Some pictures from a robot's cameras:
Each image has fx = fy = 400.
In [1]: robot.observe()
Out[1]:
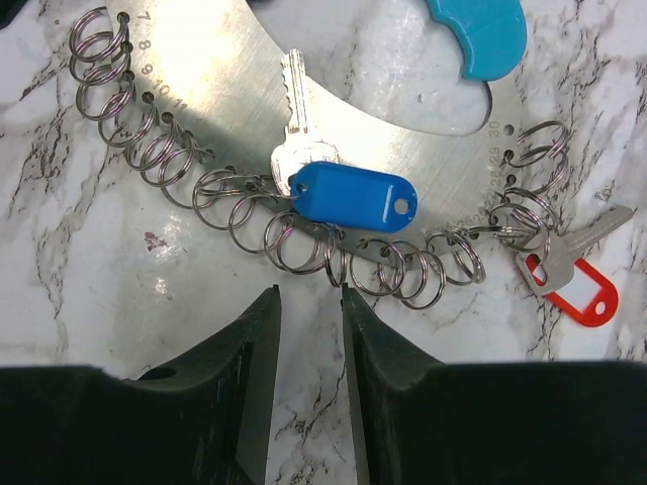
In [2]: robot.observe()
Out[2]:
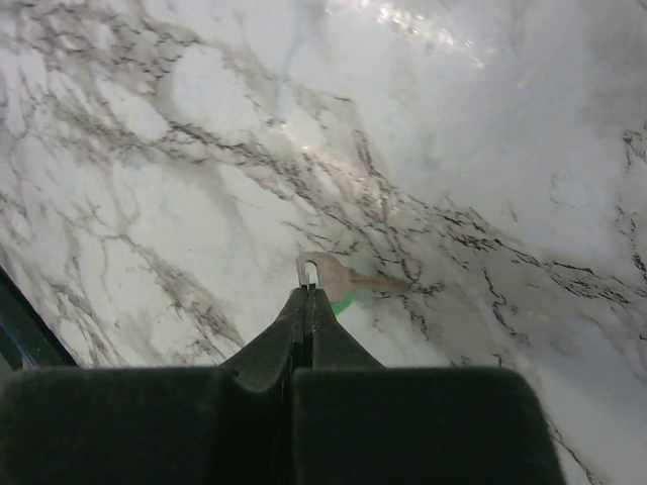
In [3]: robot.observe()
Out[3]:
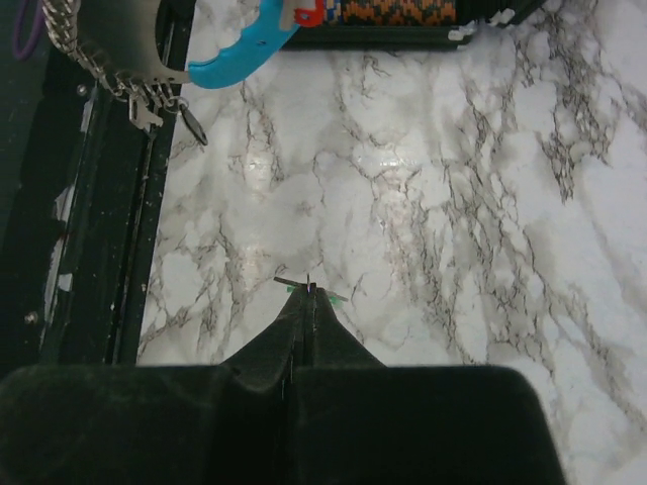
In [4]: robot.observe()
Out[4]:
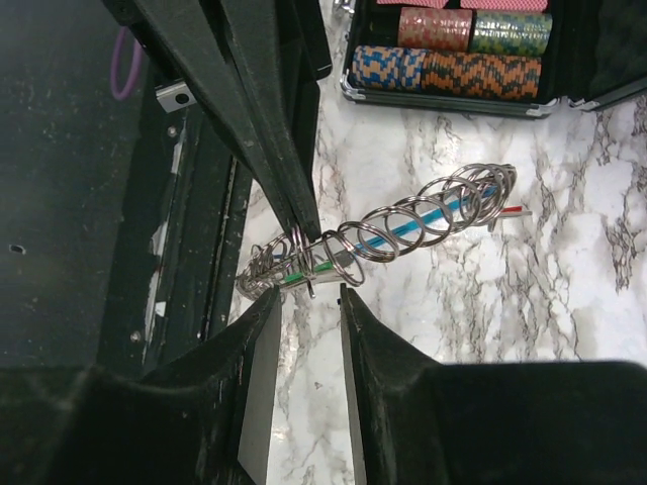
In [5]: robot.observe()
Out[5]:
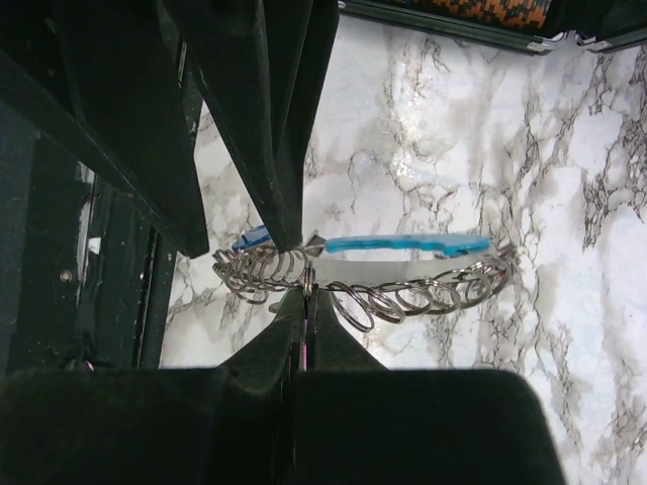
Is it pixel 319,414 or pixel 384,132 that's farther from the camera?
pixel 384,132

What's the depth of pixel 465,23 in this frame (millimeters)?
319

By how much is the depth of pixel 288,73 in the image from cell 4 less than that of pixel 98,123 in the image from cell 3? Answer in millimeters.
262

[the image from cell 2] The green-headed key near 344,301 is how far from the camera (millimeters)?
197

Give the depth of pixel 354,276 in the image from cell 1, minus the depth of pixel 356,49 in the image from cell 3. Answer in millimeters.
-251

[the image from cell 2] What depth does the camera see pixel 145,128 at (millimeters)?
251

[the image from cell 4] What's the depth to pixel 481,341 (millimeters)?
384

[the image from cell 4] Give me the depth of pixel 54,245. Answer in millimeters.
476

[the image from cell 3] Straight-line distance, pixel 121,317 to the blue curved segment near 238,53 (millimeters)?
258

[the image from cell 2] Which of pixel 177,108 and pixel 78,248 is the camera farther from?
pixel 78,248

